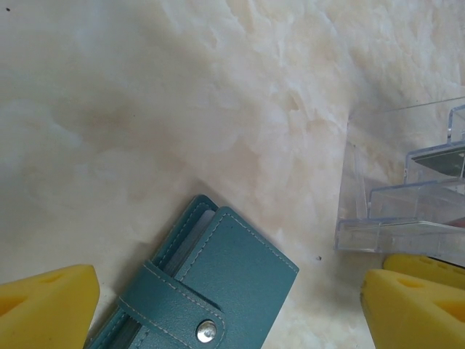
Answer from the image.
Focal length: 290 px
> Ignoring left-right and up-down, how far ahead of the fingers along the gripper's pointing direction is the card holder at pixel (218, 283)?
Something like 29 mm.
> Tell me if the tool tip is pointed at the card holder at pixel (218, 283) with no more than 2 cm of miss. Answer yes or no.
No.
